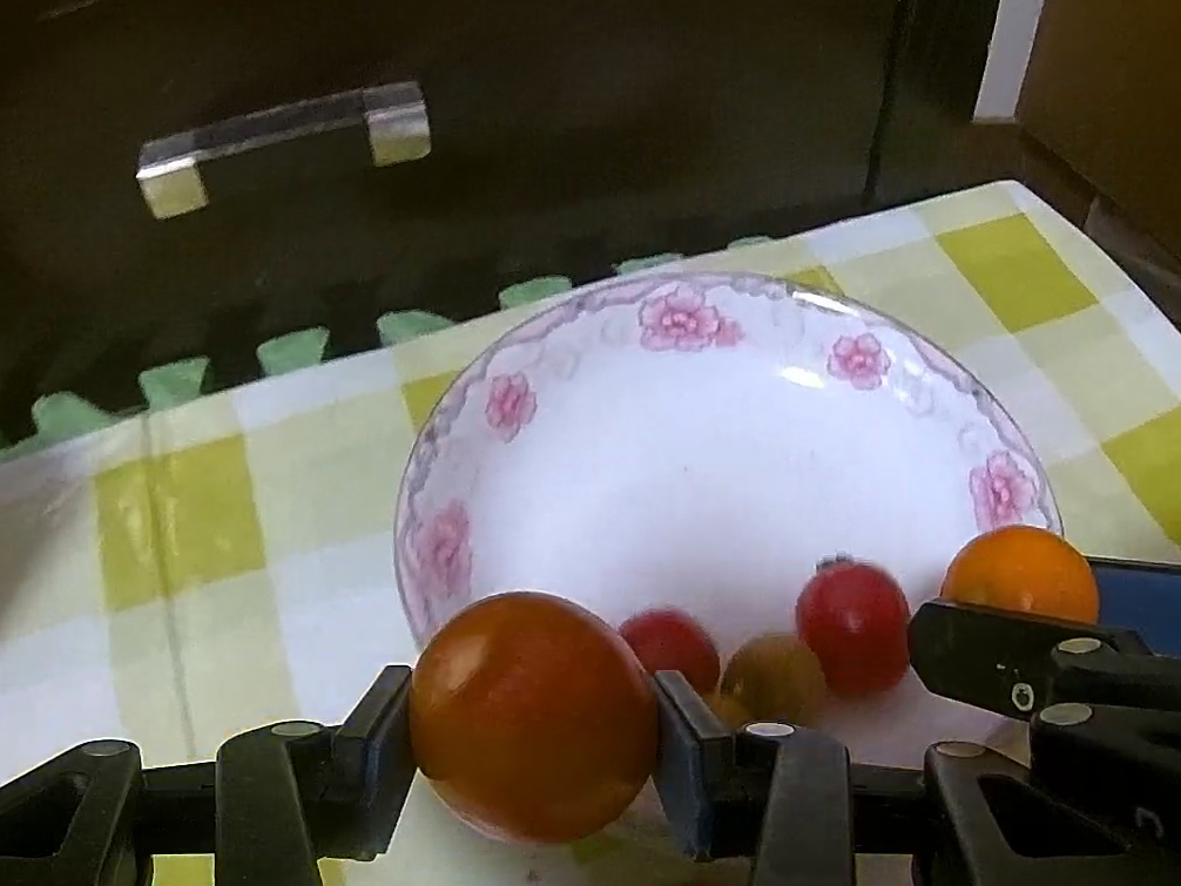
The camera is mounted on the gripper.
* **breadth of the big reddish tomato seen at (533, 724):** 0.038 meters
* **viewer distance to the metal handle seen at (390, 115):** 0.245 meters
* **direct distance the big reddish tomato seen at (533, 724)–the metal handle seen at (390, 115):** 0.194 meters
